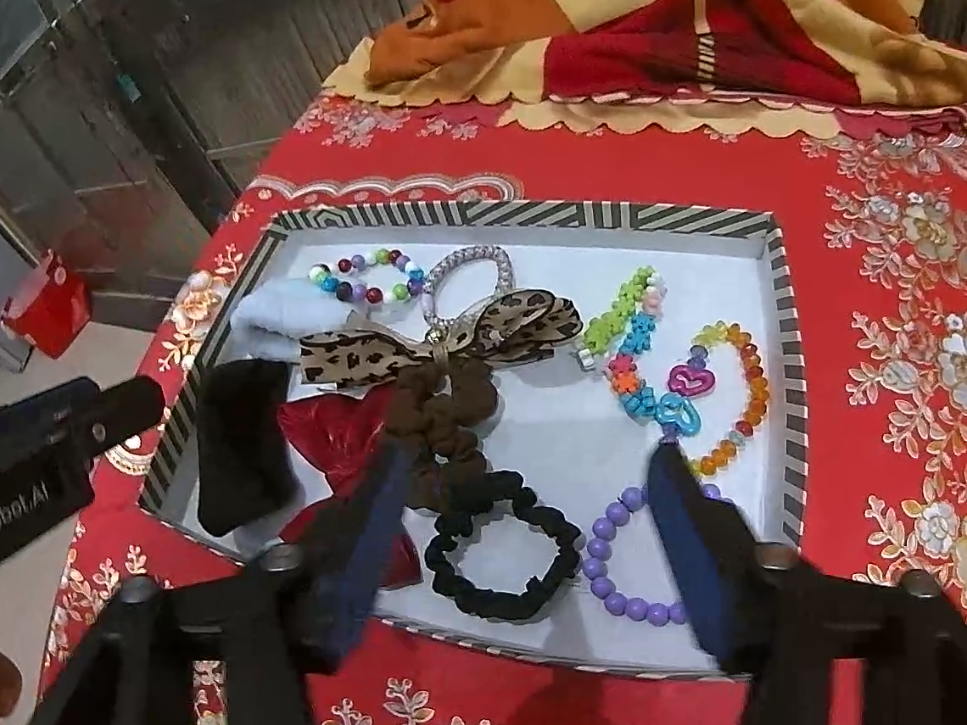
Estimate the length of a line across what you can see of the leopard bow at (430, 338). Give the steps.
Real size ≈ 13.7 cm
Edge pixels: (301, 357), (579, 318)
Apparent size = √((579 − 301)² + (357 − 318)²) = 281 px
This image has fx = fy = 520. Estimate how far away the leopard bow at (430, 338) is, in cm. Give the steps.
Depth = focal length × real size / apparent size = 520 × 13.7 / 281 = 25.4 cm
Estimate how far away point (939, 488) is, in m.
0.187
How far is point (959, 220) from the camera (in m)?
0.269
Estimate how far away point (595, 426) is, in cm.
24.6
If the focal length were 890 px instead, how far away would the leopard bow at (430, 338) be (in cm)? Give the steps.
Depth = focal length × real size / apparent size = 890 × 13.7 / 281 = 43.4 cm
